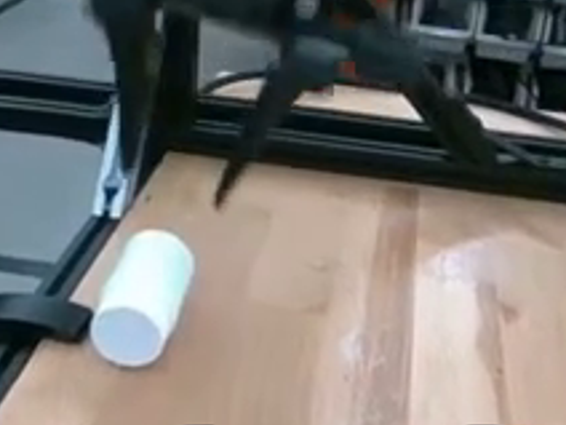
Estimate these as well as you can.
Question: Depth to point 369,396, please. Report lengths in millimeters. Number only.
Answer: 410

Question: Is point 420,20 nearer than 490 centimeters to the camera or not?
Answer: yes

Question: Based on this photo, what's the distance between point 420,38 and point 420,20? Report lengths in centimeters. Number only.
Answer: 7

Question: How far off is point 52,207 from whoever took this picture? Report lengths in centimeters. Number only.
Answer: 231

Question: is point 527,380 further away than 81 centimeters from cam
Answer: no

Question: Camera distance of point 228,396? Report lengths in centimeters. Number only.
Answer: 40

